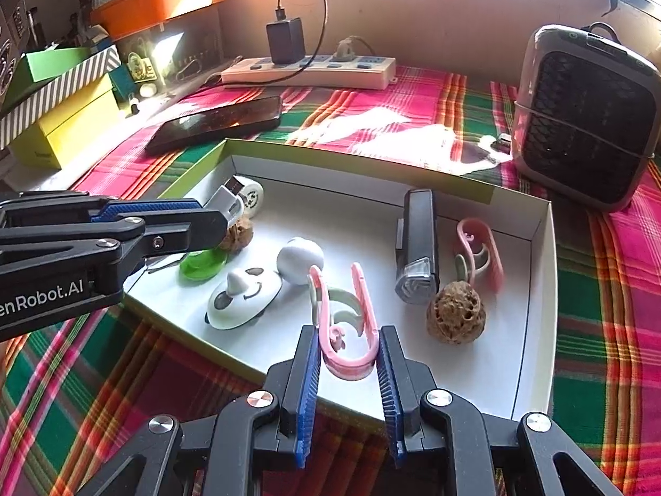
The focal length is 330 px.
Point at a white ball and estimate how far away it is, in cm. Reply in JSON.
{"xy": [300, 253], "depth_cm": 17.2}
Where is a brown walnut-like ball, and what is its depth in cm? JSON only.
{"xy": [454, 313], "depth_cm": 13.8}
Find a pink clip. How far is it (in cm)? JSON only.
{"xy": [475, 238], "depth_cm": 18.3}
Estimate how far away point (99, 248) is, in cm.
7.4
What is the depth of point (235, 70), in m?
0.426
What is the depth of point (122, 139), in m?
0.378
